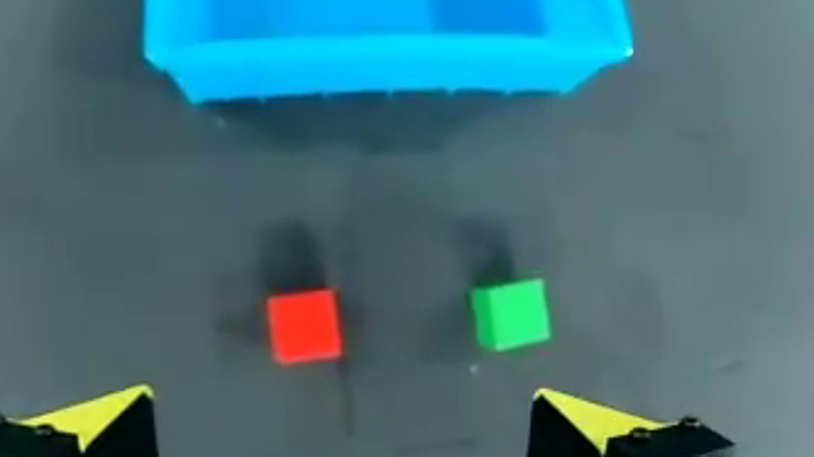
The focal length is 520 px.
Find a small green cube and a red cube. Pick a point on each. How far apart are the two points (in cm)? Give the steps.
Small green cube: pixel (507, 311), depth ≈ 23.6 cm
Red cube: pixel (306, 323), depth ≈ 23.0 cm
Offset across the image ≈ 9.5 cm
Depth offset = 23.6 - 23.0 = 0.6 cm
Distance = sqrt(offset across the image^2 + depth offset^2) = sqrt(9.5^2 + 0.6^2) = 9.5 cm
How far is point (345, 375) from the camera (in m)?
0.255
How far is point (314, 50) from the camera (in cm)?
20.6
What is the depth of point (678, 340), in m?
0.268
